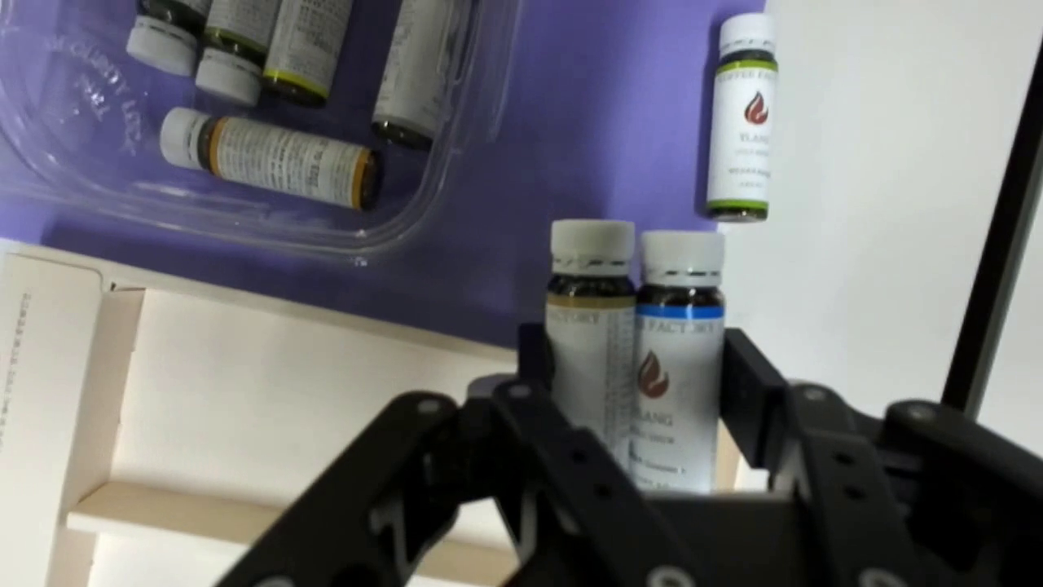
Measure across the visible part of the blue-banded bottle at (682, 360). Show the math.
Physical span ≈ 2.2 cm
Opposite edges: (636, 358), (721, 363)
Apparent span = √((721 − 636)² + (363 − 358)²) = 85 px
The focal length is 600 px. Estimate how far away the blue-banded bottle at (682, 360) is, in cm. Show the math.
Distance from the camera = focal length × physical span ÷ apparent span = 600 × 2.2 ÷ 85 = 15.5 cm
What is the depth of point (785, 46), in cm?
25.5
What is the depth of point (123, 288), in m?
0.223
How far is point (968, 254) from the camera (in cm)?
26.3
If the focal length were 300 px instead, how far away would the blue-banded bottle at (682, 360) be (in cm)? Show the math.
Distance from the camera = focal length × physical span ÷ apparent span = 300 × 2.2 ÷ 85 = 7.8 cm
